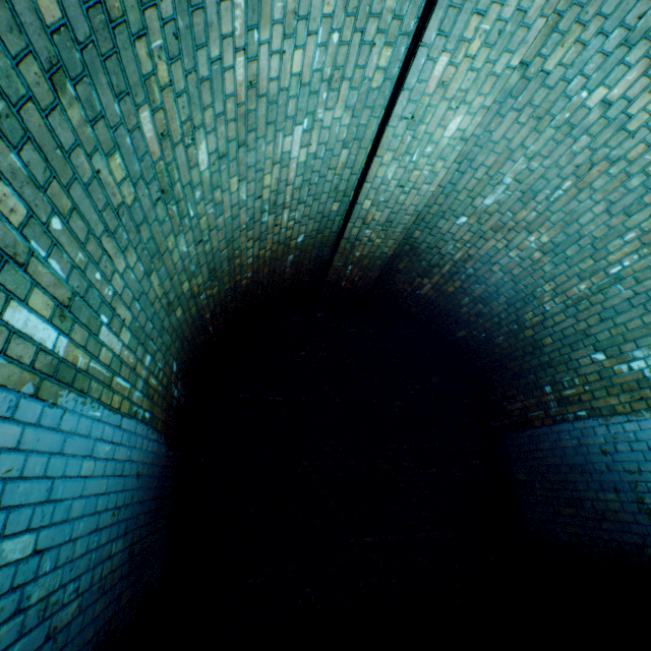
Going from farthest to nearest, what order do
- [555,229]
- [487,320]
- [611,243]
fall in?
[487,320]
[555,229]
[611,243]

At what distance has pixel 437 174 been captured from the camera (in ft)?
11.1

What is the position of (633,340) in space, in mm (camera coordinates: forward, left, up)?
(3234, -3057, -147)

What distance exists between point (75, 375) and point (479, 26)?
3285 mm

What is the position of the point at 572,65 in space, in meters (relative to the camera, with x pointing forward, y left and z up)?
(2.51, -1.90, 2.00)

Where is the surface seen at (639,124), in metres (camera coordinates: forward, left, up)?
(2.59, -2.49, 1.60)

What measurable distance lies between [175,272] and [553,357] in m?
4.37

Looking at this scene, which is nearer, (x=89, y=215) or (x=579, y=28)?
(x=89, y=215)

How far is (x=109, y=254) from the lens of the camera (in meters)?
1.65

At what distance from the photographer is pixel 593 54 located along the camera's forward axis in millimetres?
2418

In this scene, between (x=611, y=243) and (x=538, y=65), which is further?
(x=611, y=243)

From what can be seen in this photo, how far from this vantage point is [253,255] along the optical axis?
12.5 feet

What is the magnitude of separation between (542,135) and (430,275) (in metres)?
2.24

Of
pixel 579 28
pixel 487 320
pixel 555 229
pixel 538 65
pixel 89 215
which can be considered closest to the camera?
pixel 89 215

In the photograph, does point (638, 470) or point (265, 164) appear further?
point (638, 470)

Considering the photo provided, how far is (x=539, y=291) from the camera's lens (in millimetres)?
3965

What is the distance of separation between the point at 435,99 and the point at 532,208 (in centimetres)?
163

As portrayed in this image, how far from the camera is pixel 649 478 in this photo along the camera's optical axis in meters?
3.12

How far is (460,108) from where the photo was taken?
2.77 meters

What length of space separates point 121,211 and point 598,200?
3927 millimetres

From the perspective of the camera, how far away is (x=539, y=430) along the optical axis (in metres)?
4.30

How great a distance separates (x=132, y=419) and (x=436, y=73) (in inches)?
134

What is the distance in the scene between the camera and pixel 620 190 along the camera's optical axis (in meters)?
2.91
